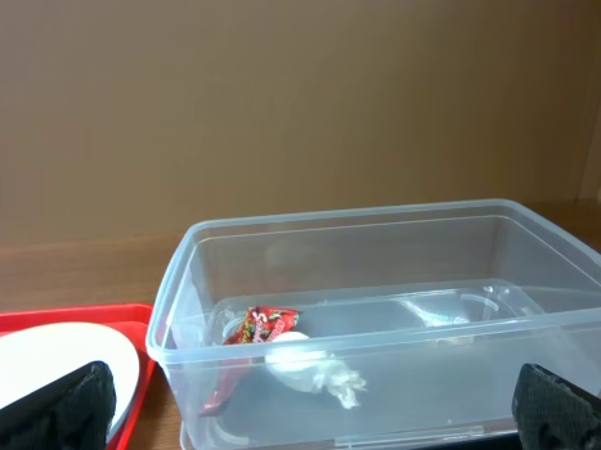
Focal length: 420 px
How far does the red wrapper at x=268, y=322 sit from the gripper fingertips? About 11.9 inches.
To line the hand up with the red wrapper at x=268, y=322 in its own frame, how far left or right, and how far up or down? Left: 1.7 inches; down: 6.6 inches.
